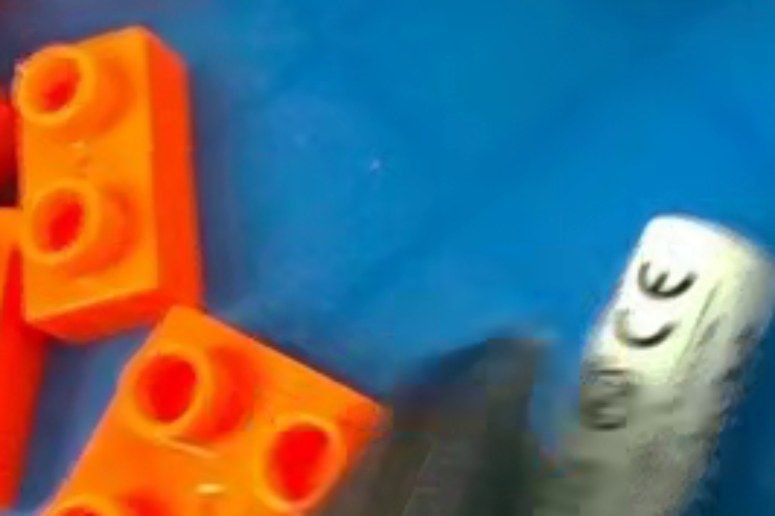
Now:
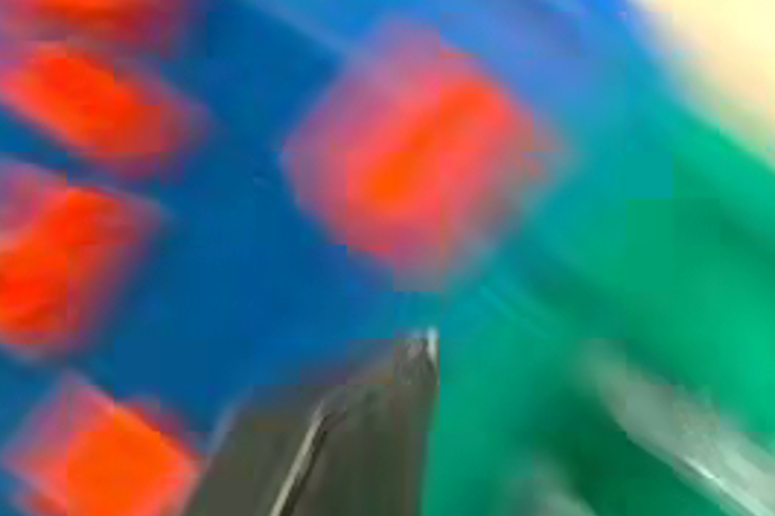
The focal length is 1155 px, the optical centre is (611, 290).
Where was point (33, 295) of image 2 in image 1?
out of view
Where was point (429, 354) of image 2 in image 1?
moved
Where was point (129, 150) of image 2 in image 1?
out of view
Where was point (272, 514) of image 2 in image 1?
on the gripper
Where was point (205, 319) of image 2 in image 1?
out of view
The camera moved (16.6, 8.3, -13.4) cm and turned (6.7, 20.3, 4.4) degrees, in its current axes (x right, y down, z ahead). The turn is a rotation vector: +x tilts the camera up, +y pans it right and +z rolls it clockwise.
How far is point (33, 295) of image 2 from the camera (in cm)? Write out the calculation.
Same point in image 1: out of view, so can't triangulate
Estimated depth: about 20.6 cm
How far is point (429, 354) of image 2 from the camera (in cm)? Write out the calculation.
Same point in image 1: it moved, so can't triangulate
Estimated depth: about 10.1 cm
